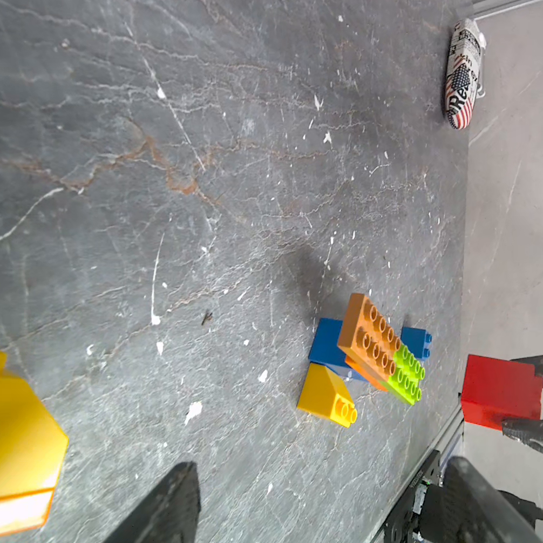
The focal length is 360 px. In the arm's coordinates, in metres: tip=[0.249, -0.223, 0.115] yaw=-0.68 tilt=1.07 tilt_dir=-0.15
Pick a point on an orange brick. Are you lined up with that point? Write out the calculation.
Orange brick: at (370, 341)
Going straight down, the gripper lands at: (116, 410)
Error right in the image ≈ 0.120 m
Error up in the image ≈ 0.014 m
Image right, in the arm's axes = (cos(yaw), sin(yaw)) = (cos(-0.68), sin(-0.68)) = (0.778, -0.629)
Image up, in the arm's axes = (-sin(yaw), cos(yaw)) = (0.629, 0.778)
Move = error right × image right + error up × image up = 0.120 × (0.778, -0.629) + 0.014 × (0.629, 0.778) = (0.102, -0.065) m
New position = tip + move = (0.249, -0.223) + (0.102, -0.065) = (0.351, -0.288) m
Length of the move = √(0.102² + (-0.065)²) = 0.121 m
Lined up (within 0.02 m)? 0.121 ≥ 0.02, so no
